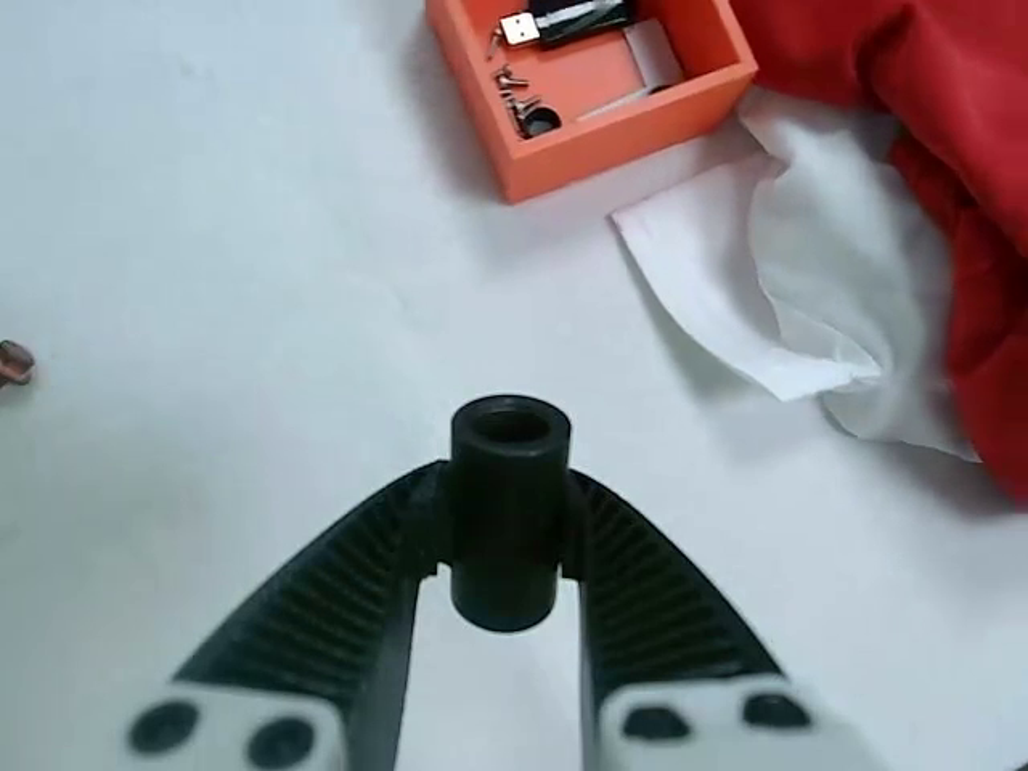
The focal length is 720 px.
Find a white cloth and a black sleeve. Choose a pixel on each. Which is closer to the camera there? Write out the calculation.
White cloth: at (787, 289), depth ~ 28.4 cm
Black sleeve: at (509, 562), depth ~ 13.2 cm
Comparison: 13.2 < 28.4
Answer: black sleeve
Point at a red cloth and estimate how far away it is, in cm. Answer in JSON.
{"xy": [916, 161], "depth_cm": 25.0}
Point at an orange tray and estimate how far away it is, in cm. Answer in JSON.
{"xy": [643, 121], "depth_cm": 27.3}
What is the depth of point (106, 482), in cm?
29.1
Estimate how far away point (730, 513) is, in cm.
29.9
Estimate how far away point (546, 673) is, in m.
0.288
